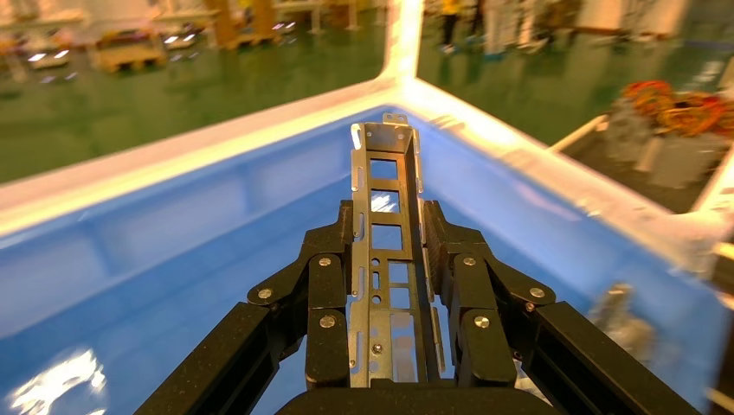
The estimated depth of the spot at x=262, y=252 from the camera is 0.352m.
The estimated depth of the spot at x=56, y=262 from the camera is 0.263m.
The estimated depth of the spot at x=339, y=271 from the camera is 0.114m.
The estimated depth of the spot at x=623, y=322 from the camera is 0.297m.
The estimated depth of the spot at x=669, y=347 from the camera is 0.271m.
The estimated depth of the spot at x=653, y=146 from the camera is 1.148m.
